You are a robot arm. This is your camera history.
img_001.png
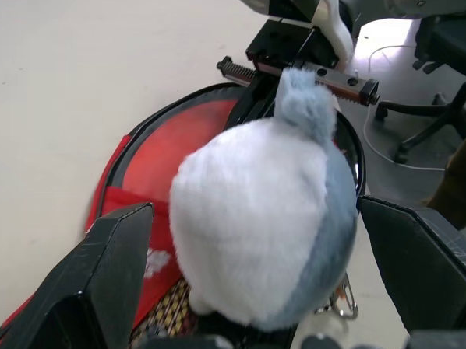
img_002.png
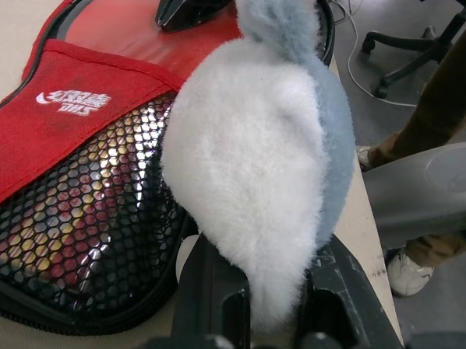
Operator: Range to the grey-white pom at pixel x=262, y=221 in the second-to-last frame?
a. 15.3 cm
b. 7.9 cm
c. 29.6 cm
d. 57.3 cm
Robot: b. 7.9 cm
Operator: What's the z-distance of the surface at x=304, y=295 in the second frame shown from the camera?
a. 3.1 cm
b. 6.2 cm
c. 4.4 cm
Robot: b. 6.2 cm
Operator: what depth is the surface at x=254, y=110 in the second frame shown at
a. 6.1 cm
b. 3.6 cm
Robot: a. 6.1 cm
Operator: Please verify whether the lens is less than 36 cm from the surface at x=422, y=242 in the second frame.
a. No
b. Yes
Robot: a. No
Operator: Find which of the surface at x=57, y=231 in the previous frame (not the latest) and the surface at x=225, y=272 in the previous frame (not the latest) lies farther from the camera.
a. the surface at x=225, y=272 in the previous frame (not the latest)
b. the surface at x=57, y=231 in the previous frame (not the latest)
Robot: b. the surface at x=57, y=231 in the previous frame (not the latest)
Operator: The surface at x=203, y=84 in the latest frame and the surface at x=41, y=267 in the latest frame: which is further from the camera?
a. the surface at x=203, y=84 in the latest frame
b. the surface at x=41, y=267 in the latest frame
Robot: b. the surface at x=41, y=267 in the latest frame
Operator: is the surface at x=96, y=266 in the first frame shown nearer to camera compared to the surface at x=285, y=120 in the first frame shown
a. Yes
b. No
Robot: a. Yes
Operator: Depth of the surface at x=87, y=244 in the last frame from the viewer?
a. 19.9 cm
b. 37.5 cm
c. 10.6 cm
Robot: c. 10.6 cm
